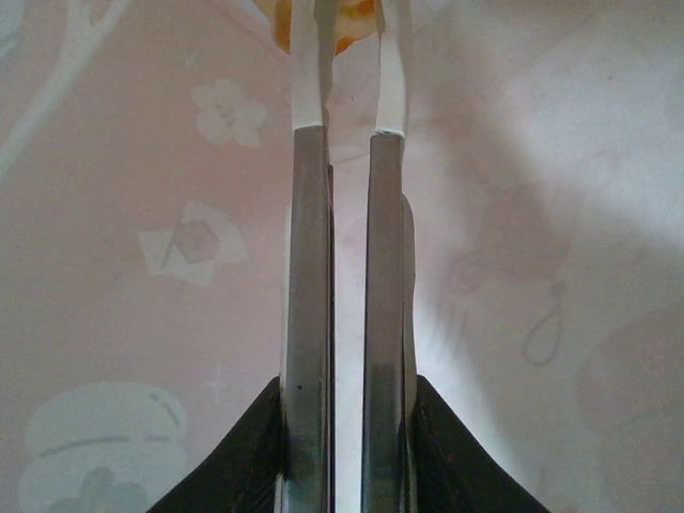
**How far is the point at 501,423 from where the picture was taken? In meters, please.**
0.208 m

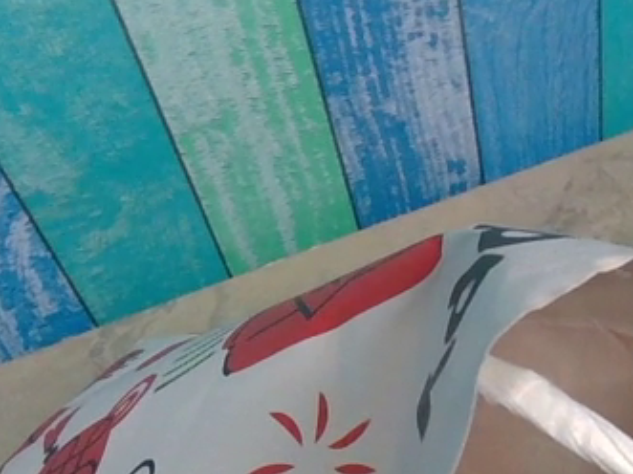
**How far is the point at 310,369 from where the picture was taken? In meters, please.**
0.134 m

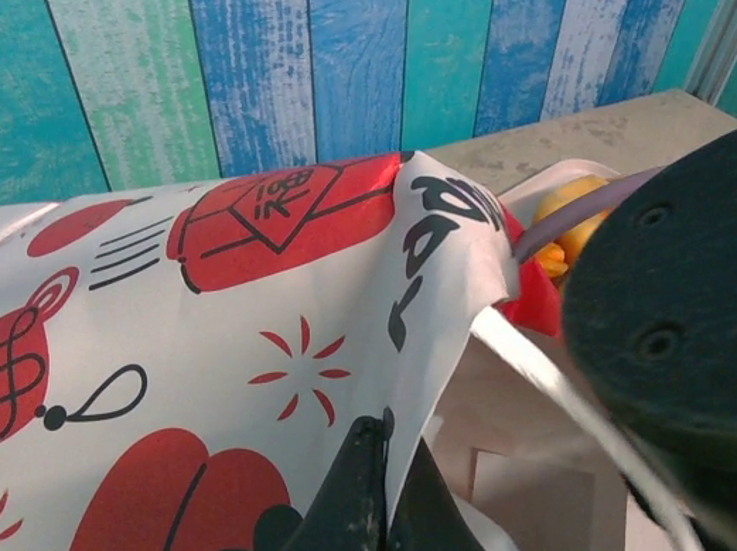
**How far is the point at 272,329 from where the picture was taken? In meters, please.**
0.131 m

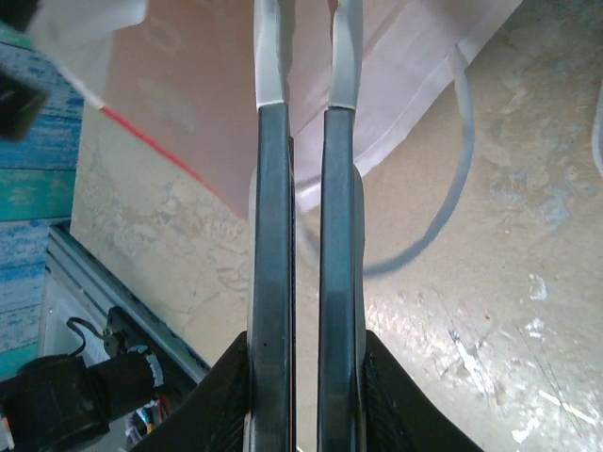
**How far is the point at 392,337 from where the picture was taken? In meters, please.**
0.254 m

